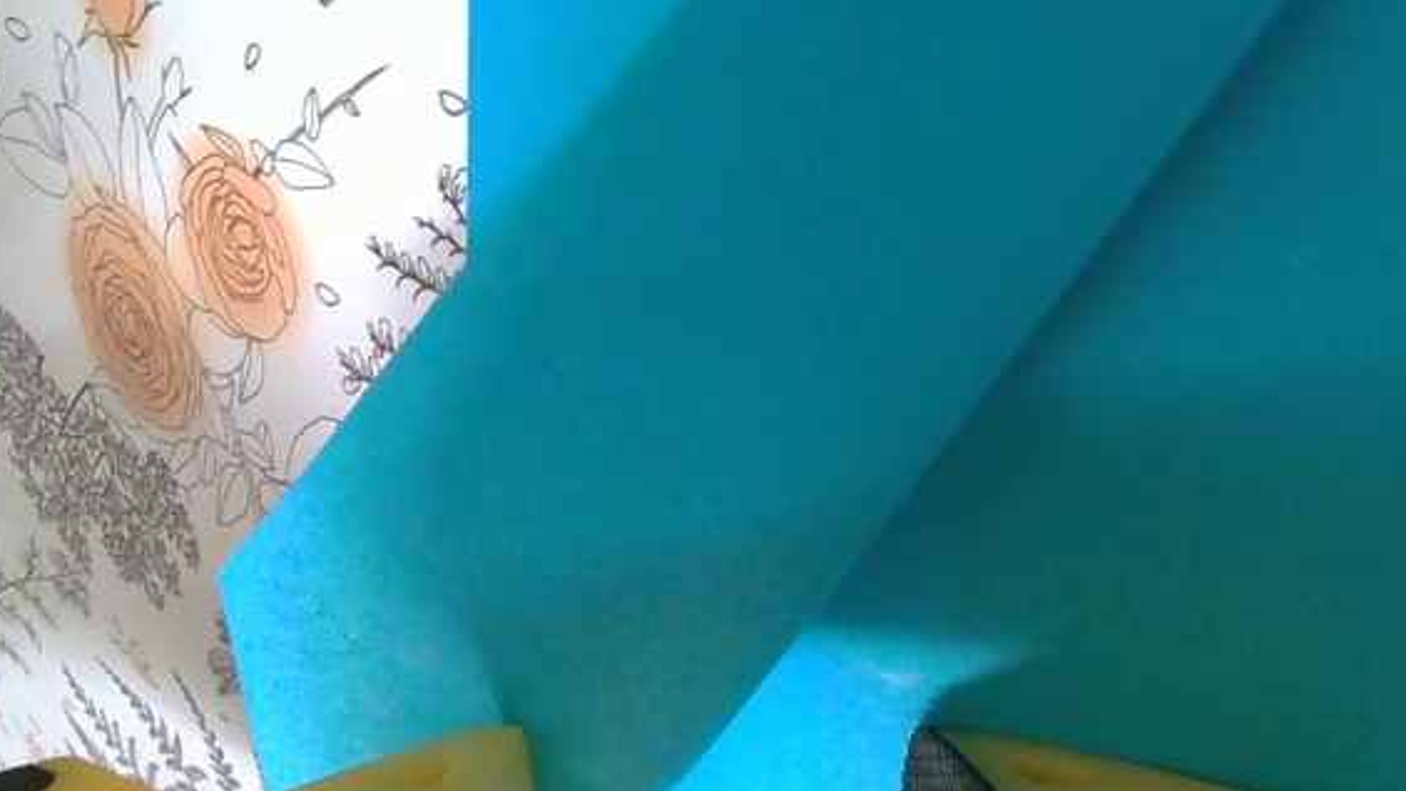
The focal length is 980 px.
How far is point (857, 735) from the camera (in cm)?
9.6
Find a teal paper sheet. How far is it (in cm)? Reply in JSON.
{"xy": [747, 289], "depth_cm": 7.0}
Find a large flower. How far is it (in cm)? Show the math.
Pixel: (128, 297)
Edges: (97, 204), (172, 431)
Span in pixels = sqrt((172 - 97)^2 + (431 - 204)^2) = 239 px
Physical span: about 3.9 cm
Distance = focal length * physical span / span in pixels = 980 * 3.9 / 239 = 16.0 cm
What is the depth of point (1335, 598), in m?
0.067
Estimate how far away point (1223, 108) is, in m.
0.061
